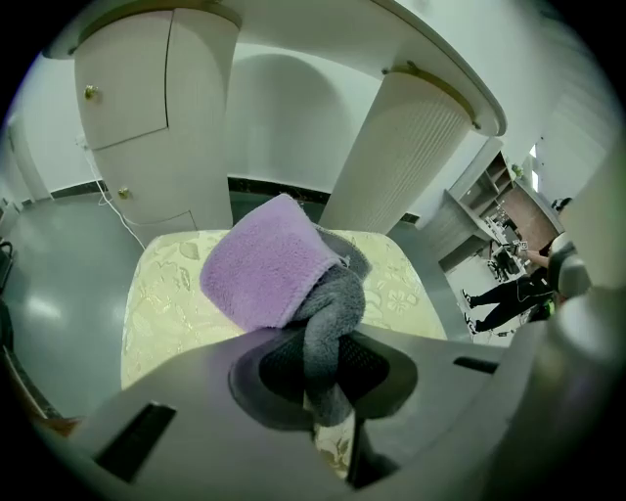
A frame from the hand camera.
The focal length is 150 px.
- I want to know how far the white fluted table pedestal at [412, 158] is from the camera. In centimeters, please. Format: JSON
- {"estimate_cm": 30.0}
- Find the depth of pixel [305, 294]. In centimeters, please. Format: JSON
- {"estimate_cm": 8.8}
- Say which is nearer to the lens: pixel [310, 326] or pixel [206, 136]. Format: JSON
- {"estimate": "pixel [310, 326]"}
